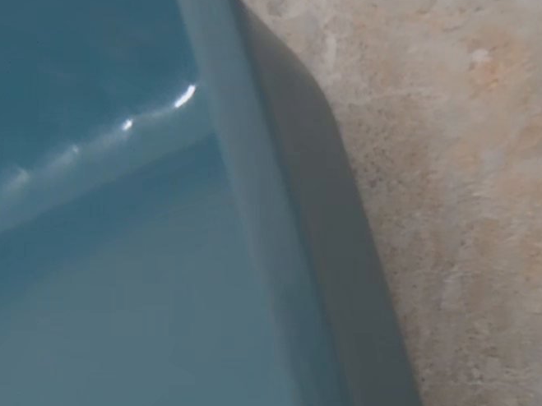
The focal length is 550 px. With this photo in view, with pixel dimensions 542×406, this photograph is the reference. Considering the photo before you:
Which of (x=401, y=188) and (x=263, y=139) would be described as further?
(x=401, y=188)

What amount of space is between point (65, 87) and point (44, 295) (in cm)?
6.9

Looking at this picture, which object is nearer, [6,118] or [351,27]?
[351,27]

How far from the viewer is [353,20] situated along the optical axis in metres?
0.158

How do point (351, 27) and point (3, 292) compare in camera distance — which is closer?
point (351, 27)

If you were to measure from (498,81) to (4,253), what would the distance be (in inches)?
6.66

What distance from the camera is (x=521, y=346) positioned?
12.3 centimetres

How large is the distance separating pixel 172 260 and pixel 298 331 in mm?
110

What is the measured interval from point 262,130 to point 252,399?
10.1cm

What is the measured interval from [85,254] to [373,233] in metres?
0.098

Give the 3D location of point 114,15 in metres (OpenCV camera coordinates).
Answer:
(-0.033, -0.039, 0.149)

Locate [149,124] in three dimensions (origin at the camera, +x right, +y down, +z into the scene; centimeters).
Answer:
(-3.2, -2.0, 18.2)

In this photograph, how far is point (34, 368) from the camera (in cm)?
20.7

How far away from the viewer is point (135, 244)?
189 mm

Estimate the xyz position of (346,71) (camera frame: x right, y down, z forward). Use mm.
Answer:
(22, -33, 158)

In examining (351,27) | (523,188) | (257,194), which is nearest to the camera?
(257,194)

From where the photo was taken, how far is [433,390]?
0.135 m

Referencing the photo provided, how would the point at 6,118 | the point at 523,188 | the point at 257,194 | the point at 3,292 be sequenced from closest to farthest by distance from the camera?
the point at 257,194 → the point at 523,188 → the point at 6,118 → the point at 3,292

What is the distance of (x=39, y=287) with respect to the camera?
0.208m

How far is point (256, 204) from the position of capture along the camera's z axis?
83 mm

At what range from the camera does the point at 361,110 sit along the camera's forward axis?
0.504 ft

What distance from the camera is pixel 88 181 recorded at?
0.197 m

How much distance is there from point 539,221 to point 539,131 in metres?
0.021
